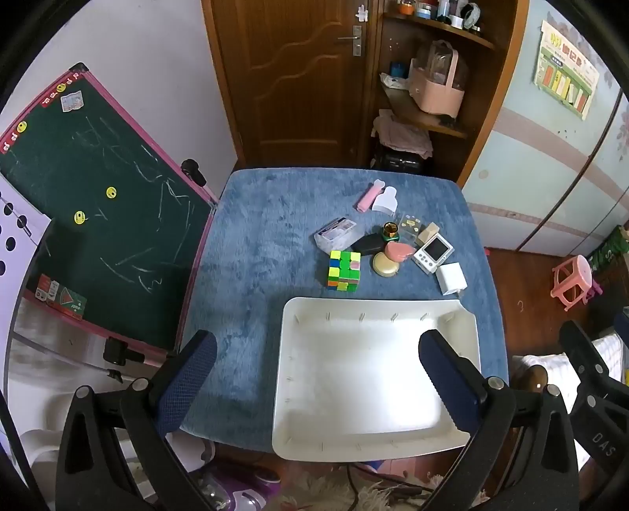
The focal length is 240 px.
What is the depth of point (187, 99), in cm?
80.2
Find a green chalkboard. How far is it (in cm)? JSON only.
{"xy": [129, 258], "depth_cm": 42.9}
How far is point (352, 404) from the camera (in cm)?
34.0
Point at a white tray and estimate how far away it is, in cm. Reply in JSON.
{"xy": [357, 396], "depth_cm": 34.6}
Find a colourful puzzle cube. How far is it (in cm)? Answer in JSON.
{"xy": [344, 272], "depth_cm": 40.3}
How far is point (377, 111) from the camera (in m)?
1.152
